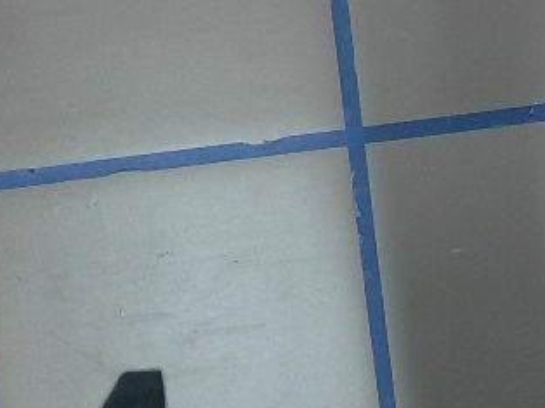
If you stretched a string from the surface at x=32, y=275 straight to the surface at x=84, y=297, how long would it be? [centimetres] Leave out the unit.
3.3
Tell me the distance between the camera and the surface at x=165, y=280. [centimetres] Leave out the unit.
48.4
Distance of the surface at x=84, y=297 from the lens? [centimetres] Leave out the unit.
49.1
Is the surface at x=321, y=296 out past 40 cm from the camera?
Yes
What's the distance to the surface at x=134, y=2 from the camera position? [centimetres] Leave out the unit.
45.9
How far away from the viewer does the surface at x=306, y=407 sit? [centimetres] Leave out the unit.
48.8
